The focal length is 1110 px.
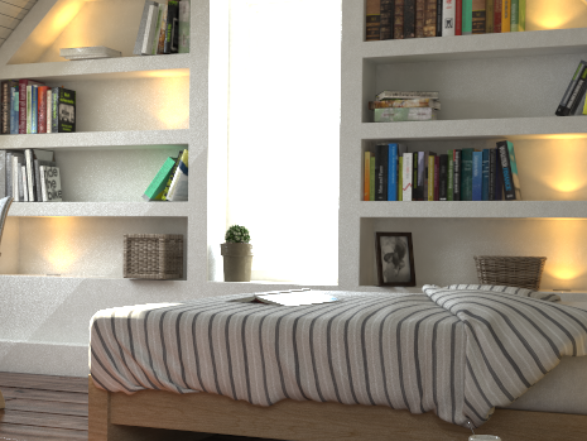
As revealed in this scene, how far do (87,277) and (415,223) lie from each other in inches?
60.8

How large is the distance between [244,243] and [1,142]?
133 centimetres

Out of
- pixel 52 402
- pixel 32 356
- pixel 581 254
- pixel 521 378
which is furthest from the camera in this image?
pixel 32 356

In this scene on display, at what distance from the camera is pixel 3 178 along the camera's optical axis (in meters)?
5.25

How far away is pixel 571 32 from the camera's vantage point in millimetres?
4335

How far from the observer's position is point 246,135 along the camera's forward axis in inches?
201

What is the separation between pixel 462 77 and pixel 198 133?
1.15m

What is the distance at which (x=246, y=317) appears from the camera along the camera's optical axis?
2.78m

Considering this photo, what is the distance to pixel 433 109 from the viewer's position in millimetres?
4607

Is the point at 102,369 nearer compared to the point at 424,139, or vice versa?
the point at 102,369

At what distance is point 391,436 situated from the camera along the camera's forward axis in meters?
2.68

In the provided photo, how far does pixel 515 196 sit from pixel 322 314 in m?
1.83

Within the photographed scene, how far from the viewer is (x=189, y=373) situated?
2803mm

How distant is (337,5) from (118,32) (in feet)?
3.49

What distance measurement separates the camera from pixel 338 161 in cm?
497

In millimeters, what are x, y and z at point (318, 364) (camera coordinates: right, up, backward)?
(60, -348, -2682)

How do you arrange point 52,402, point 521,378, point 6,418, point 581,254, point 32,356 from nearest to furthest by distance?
1. point 521,378
2. point 6,418
3. point 52,402
4. point 581,254
5. point 32,356

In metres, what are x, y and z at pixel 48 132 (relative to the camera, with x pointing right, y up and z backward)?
(-1.16, 0.42, -5.19)

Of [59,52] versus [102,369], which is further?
[59,52]

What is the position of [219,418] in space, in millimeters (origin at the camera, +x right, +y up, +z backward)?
(-193, -512, -2844)

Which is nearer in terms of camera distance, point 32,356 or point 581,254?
point 581,254

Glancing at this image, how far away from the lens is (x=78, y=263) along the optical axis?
5.32 metres

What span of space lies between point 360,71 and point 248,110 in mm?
695
